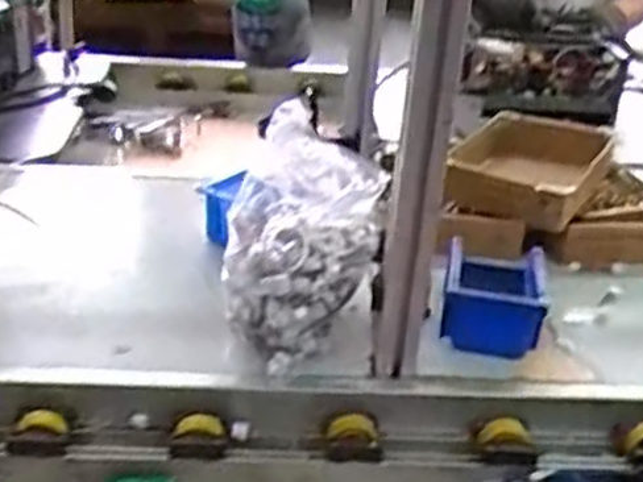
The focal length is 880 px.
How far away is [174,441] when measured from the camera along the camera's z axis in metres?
0.82

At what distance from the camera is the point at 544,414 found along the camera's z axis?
86.9cm

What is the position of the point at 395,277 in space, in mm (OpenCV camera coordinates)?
(71, 35, 840)

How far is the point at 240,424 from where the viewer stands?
0.84 m

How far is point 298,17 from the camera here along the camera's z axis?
63.8 centimetres

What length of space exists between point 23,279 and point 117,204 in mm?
363

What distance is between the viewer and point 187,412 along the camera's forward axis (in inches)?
33.41

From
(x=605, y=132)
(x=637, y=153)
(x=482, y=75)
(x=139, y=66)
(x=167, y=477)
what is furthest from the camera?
(x=139, y=66)

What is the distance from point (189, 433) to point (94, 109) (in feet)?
3.37

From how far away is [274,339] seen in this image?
2.850ft

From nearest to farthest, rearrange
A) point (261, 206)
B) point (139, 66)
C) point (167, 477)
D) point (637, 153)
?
point (167, 477) < point (261, 206) < point (637, 153) < point (139, 66)

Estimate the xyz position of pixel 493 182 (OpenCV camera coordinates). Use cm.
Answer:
(22.0, -7.5, 112.9)

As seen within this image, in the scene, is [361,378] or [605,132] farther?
[605,132]

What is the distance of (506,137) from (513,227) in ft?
0.62

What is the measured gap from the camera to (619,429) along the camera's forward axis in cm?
87.0

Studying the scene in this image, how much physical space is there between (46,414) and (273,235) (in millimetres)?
275

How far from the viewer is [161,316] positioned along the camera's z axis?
0.96 meters

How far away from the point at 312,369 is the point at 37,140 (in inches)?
32.74

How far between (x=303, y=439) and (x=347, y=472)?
0.169ft

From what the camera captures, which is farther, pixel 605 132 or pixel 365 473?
pixel 605 132

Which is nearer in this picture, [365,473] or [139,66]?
[365,473]

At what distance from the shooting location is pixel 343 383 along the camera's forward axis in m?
0.88

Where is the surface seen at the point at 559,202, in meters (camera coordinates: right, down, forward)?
(0.288, -0.047, 1.069)
